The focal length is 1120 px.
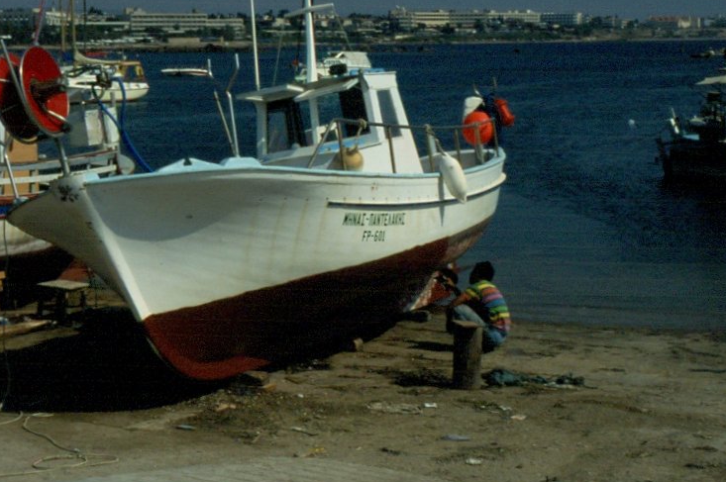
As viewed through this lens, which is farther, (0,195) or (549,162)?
(549,162)

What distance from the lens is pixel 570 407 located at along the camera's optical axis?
10349 millimetres

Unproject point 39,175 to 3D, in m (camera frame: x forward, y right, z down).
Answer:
(15.90, -4.62, -0.93)

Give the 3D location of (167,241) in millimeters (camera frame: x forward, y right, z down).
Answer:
(10222, -1788, 0)

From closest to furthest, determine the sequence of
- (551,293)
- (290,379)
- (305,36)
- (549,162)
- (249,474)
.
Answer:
(249,474), (290,379), (305,36), (551,293), (549,162)

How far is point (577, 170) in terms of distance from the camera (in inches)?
1469

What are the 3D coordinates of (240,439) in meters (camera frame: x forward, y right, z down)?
(9.36, -1.03, 1.67)

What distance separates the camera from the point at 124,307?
1516cm

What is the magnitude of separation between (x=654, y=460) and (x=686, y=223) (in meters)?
19.5

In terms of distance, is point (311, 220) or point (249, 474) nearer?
point (249, 474)

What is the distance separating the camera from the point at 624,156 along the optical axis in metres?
41.7

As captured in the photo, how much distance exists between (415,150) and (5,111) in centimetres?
627

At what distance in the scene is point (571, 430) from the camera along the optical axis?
9591 mm

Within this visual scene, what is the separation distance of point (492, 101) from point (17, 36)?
1695 centimetres

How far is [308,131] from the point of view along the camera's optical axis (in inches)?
563

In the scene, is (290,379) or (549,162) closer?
(290,379)

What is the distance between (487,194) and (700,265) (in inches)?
289

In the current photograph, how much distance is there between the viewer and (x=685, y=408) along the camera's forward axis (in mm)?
10427

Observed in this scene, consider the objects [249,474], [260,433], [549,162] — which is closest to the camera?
[249,474]

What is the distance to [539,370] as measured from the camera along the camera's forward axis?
478 inches

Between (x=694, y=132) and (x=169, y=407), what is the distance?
28851mm

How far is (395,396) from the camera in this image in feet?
35.6

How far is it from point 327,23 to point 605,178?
19233 millimetres
